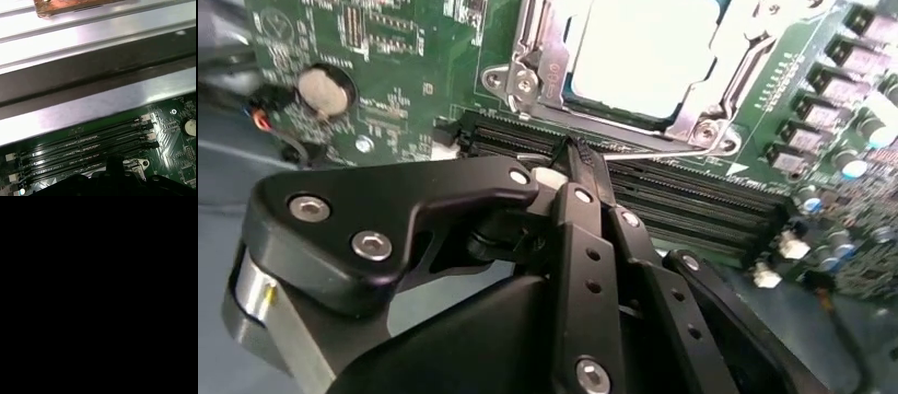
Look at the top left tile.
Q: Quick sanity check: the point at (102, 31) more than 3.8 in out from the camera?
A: yes
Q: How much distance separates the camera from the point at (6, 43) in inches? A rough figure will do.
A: Its depth is about 9 in.
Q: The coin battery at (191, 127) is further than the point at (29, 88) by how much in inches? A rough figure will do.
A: That's about 6 in.
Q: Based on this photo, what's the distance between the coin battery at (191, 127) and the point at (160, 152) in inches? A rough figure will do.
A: Looks like 2 in.
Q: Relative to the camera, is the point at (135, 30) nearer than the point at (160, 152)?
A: no
